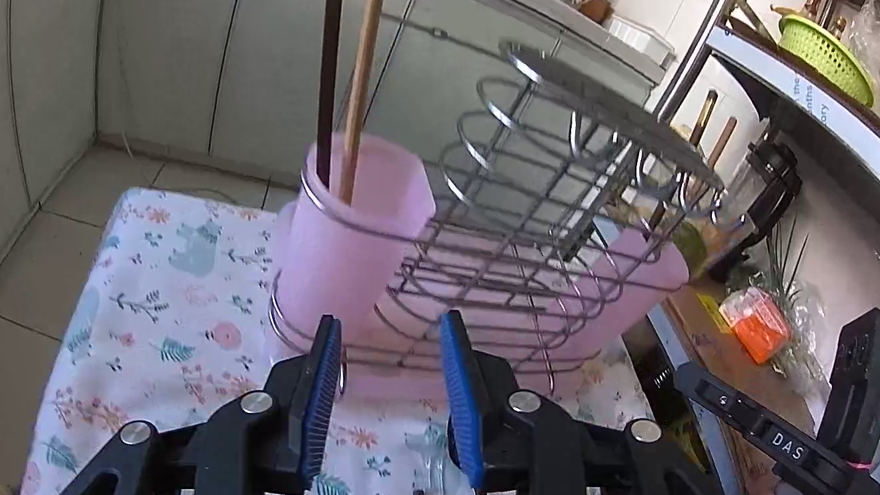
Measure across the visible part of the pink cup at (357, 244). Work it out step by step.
Physical span ≈ 5.6 cm
Opposite edges: (296, 206), (397, 269)
Span in pixels = √((397 - 296)² + (269 - 206)²) = 119 px
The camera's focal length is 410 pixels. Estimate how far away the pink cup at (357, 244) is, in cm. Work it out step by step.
Depth = focal length × physical span / span in pixels = 410 × 5.6 / 119 = 19.3 cm
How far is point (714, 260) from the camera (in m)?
0.53
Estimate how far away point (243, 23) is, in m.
0.86
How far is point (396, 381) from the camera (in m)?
0.26
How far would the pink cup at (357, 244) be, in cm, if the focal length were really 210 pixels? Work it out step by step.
Depth = focal length × physical span / span in pixels = 210 × 5.6 / 119 = 9.9 cm
